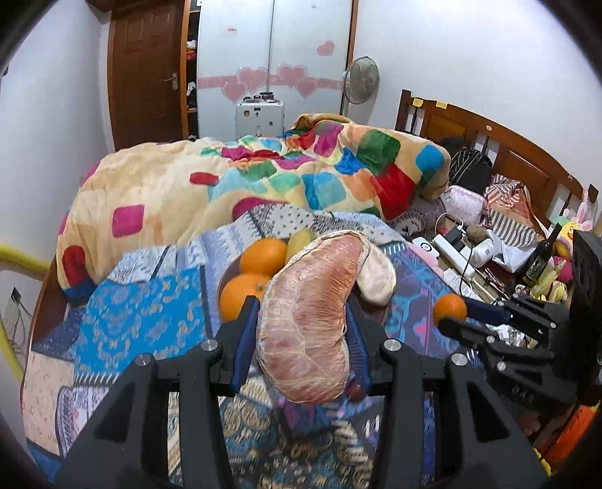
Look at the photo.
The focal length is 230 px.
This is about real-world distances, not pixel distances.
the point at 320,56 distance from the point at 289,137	132 centimeters
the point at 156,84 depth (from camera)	159 centimeters
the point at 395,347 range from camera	7 centimeters
